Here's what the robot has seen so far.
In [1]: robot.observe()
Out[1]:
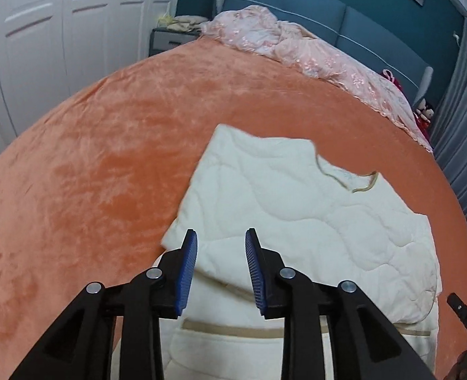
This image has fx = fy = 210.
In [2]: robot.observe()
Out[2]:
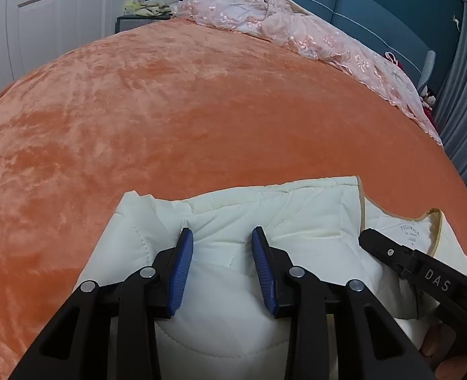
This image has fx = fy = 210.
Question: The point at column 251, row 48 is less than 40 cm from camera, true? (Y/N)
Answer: N

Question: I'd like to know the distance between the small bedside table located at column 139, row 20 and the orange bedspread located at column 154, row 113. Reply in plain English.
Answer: Straight line: 134.9 cm.

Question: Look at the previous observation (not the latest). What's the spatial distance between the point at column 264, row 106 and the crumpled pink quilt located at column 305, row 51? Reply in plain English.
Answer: Close to 78.8 cm.

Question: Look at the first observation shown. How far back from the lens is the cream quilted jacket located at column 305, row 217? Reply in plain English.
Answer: Roughly 26.2 cm.

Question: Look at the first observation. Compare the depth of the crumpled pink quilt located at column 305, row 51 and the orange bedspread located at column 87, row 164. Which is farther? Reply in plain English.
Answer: The crumpled pink quilt is deeper.

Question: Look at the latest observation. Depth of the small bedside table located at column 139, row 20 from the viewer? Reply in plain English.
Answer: Depth: 89.7 cm.

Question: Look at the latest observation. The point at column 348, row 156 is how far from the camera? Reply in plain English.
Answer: 23.7 cm or so.

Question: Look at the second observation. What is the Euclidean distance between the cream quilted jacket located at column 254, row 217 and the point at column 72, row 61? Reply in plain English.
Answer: Approximately 41.8 cm.

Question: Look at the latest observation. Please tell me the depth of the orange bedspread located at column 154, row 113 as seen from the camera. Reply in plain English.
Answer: Around 19.0 cm.

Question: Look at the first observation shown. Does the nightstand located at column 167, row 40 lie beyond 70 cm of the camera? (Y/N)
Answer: Y

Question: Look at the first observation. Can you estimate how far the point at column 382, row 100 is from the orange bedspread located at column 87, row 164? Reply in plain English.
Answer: The distance is about 145.6 cm.

